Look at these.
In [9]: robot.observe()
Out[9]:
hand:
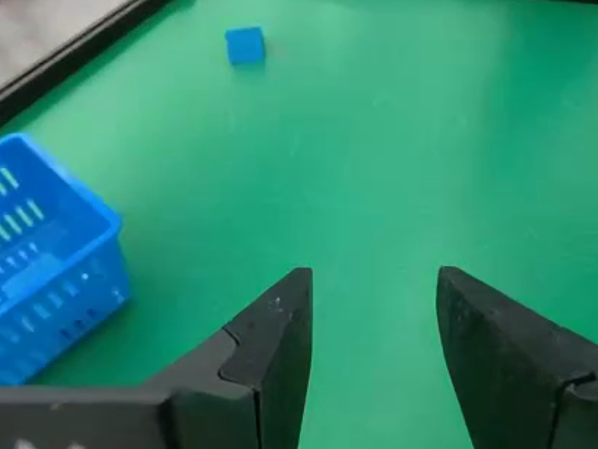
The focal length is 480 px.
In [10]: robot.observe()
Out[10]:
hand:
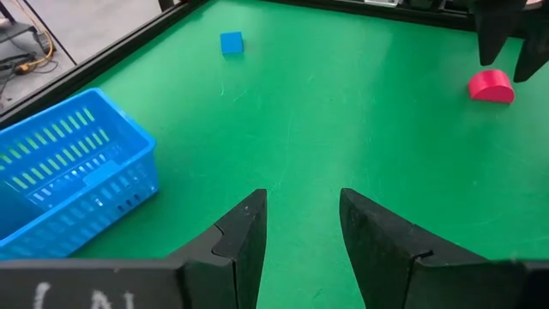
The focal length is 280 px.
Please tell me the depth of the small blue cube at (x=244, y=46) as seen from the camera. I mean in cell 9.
39.2 cm
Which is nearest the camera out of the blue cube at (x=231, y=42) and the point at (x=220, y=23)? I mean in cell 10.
the blue cube at (x=231, y=42)
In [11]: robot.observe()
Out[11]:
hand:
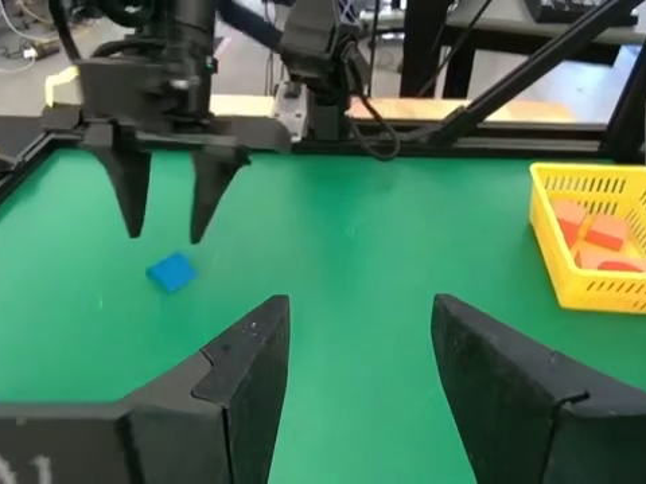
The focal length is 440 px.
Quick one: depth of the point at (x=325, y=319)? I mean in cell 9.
23.1 cm
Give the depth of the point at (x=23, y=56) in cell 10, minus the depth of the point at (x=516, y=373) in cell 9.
201.8 cm
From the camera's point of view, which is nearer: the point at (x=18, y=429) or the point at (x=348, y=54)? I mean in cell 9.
the point at (x=18, y=429)
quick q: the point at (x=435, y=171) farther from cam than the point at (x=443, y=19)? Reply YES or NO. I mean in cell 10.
NO
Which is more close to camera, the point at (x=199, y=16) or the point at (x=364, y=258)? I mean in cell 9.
the point at (x=364, y=258)
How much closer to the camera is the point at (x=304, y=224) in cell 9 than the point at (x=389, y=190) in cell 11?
22.1 cm
